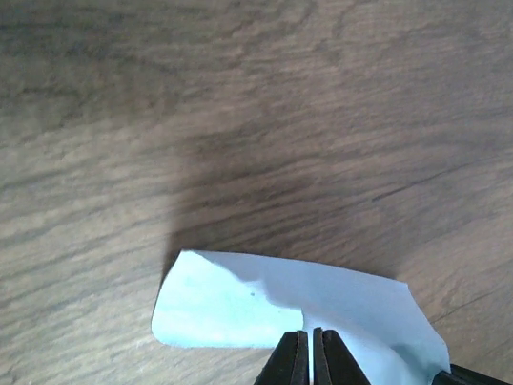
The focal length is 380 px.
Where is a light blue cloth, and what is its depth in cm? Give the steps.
Location: (221, 300)
Opposite edges: (164, 281), (448, 356)
Size in pixels = sqrt((448 - 164)^2 + (356 - 281)^2) = 294 px
Physical size ≈ 13.3 cm
Depth = focal length * physical size / size in pixels = 380 * 13.3 / 294 = 17.2 cm
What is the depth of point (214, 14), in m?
0.145
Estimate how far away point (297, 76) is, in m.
0.167
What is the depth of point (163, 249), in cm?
15.9
